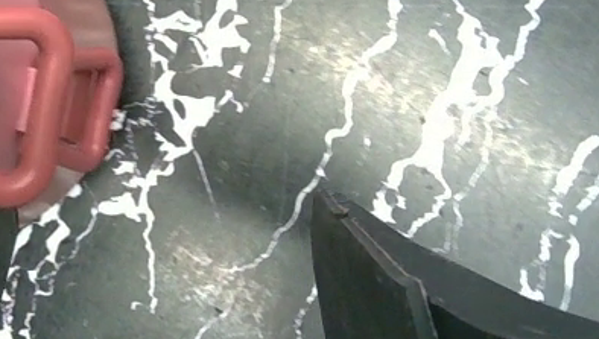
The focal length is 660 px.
please estimate depth for the point at column 310, row 67 It's roughly 27.6 centimetres from the lens.
please estimate depth for the point at column 250, row 178 It's roughly 28.0 centimetres from the lens.
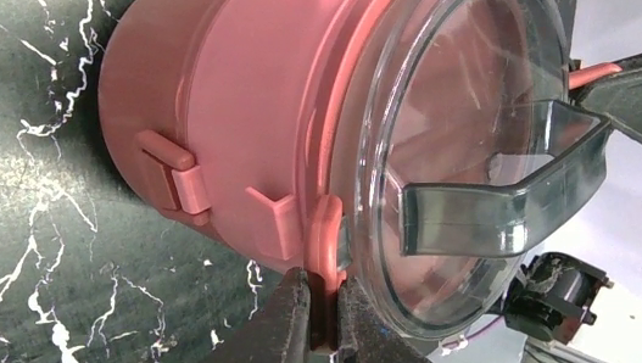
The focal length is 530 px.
please estimate depth for the point at column 210, row 124 It's roughly 19.1 centimetres from the lens.
please estimate depth for the point at column 208, row 273 It's roughly 35.2 centimetres from the lens.
